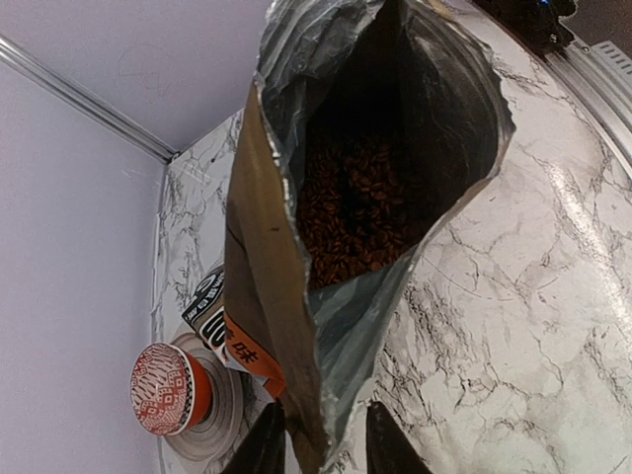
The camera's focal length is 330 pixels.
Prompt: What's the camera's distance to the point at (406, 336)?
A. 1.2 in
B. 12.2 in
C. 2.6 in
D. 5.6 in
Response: B.

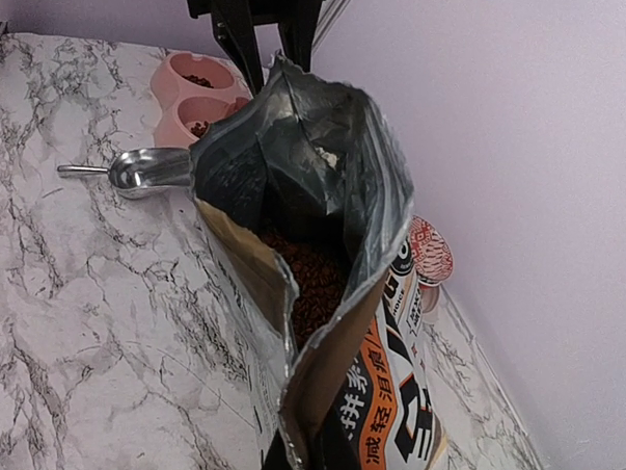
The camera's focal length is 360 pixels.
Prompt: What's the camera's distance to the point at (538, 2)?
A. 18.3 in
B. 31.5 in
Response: A.

